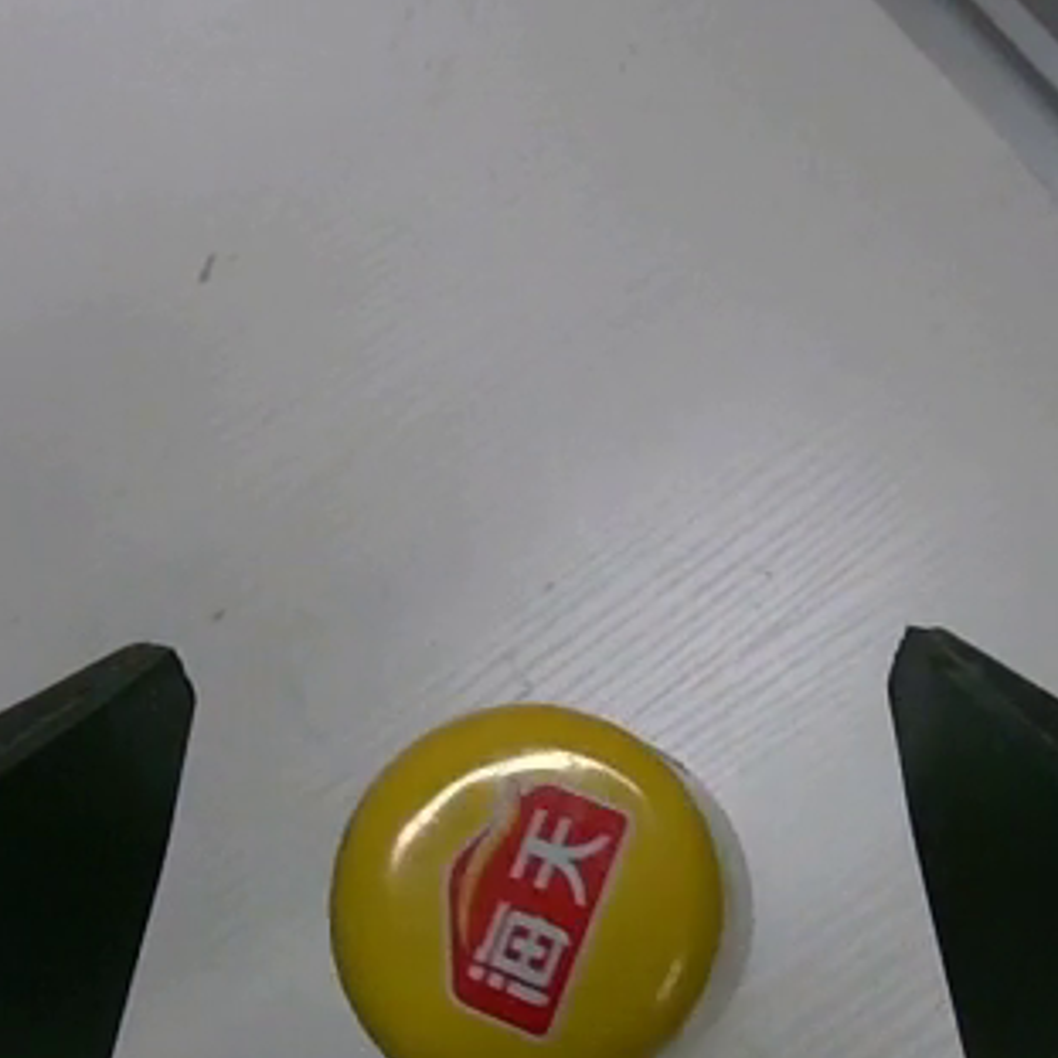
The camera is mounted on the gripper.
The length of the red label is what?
2 centimeters.
